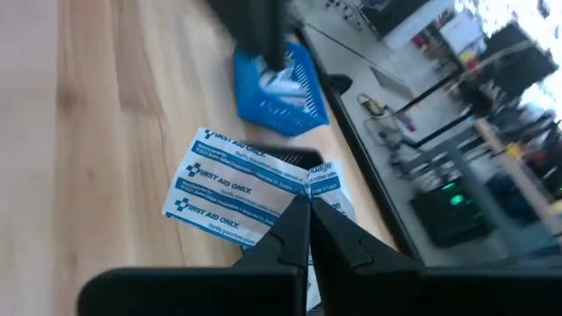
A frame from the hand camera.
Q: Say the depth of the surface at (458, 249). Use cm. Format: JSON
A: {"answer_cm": 255}
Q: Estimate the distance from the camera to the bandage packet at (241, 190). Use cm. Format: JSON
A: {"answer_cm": 11}
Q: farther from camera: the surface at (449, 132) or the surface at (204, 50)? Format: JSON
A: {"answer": "surface at (449, 132)"}
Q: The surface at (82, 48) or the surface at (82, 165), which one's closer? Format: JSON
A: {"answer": "surface at (82, 165)"}
